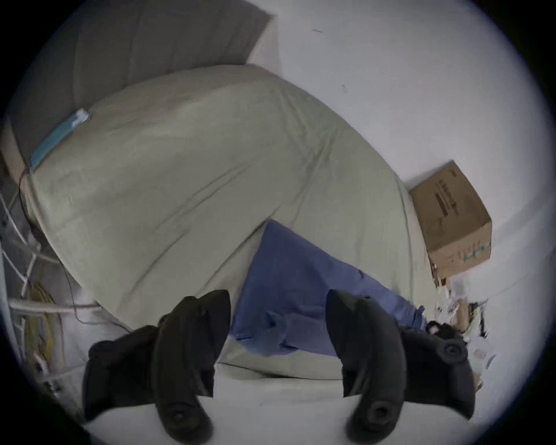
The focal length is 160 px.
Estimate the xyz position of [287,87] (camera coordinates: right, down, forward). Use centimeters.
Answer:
(4.5, -69.0, 65.1)

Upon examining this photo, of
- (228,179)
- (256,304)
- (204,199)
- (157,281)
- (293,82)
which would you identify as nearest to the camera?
(157,281)

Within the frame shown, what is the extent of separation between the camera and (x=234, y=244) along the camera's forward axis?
0.645ft

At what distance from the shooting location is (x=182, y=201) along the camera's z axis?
0.606 ft

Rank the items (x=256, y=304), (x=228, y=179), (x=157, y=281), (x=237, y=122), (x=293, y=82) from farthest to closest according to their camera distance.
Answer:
(x=293, y=82) > (x=237, y=122) > (x=228, y=179) > (x=256, y=304) > (x=157, y=281)

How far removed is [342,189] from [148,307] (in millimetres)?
435

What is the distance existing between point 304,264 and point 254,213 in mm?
101

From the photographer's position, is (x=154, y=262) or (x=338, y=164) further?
(x=338, y=164)

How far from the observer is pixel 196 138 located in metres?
0.238

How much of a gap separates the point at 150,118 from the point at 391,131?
1239 mm

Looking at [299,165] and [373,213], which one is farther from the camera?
[373,213]

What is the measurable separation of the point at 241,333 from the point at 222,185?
0.192 meters

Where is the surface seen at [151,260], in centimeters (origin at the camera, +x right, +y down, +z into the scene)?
(-13.4, 3.9, 13.8)

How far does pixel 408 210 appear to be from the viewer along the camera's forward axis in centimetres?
76.4

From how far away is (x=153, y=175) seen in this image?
0.574 ft

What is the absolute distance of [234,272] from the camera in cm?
18.0

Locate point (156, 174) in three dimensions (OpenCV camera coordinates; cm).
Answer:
(-16.6, -6.7, 17.9)

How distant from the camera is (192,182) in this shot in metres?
0.202

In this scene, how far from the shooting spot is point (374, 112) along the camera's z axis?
767 mm

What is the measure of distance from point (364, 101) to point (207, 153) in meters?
1.041

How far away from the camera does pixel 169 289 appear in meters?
0.136

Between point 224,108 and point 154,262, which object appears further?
point 224,108

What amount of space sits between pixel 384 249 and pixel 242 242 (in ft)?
1.261
